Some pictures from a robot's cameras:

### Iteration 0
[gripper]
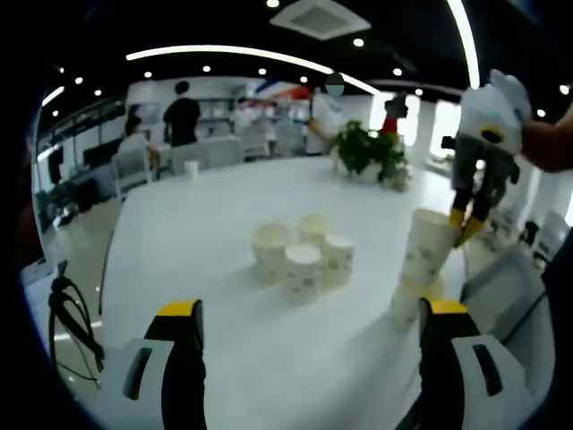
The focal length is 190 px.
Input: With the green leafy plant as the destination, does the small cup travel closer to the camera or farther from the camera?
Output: Farther

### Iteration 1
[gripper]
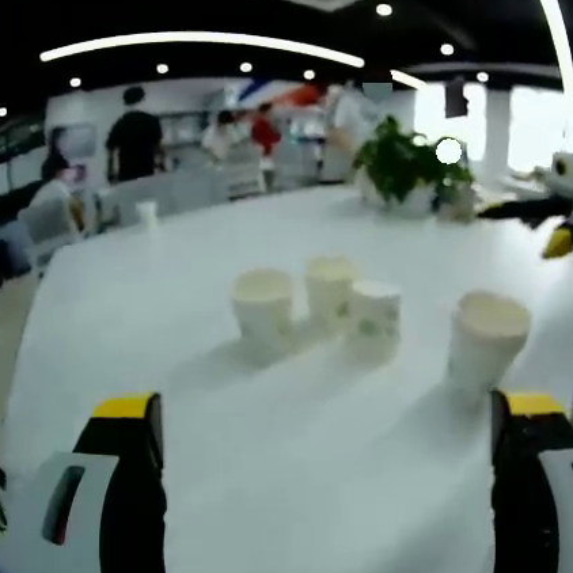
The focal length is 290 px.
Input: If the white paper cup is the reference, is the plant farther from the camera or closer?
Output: Farther
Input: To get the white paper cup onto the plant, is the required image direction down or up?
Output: Up
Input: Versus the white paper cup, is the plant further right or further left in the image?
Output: Right
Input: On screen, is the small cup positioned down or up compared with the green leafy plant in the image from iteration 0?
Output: Down
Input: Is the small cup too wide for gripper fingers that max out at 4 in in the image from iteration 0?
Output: Nope
